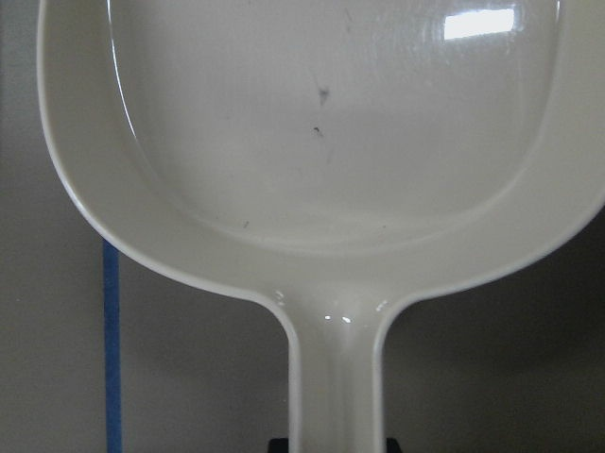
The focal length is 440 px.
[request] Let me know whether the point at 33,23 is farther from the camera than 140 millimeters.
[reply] Yep.
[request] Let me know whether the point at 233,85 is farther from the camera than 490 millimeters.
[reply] Nope.
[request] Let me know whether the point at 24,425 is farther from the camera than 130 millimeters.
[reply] Yep.
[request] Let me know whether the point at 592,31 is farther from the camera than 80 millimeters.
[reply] Yep.
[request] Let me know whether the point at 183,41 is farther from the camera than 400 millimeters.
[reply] Nope.
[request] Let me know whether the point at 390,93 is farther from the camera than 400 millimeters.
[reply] Nope.
